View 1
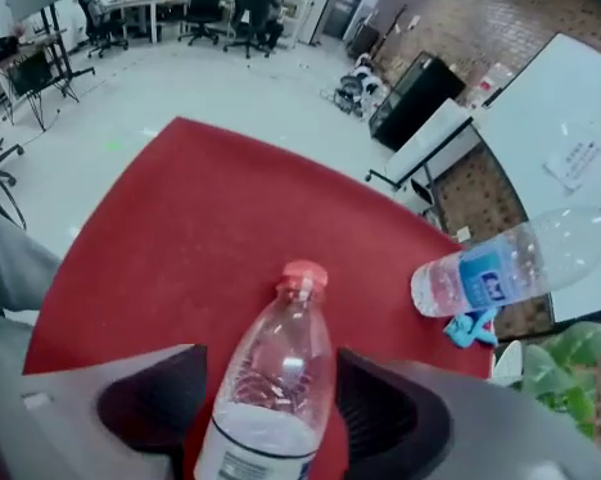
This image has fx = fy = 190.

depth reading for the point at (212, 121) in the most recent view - 128 cm
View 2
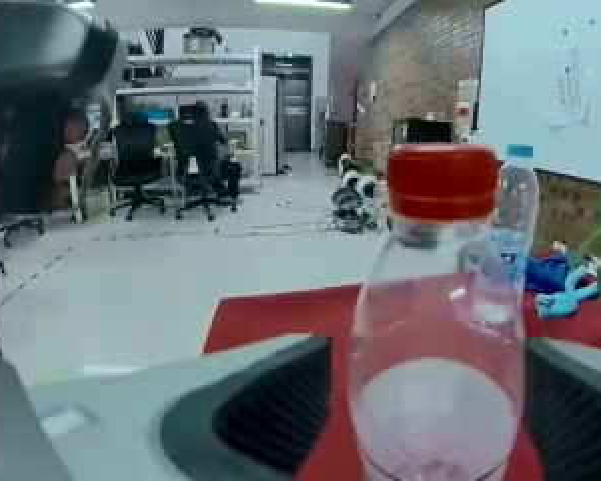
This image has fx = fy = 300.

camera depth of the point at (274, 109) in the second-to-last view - 162 cm
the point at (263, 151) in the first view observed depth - 21 cm
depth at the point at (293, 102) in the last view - 561 cm
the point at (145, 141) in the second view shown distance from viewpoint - 359 cm
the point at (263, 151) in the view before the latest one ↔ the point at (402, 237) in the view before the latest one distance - 20 cm
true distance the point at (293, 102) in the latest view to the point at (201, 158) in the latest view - 313 cm
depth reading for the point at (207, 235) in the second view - 296 cm
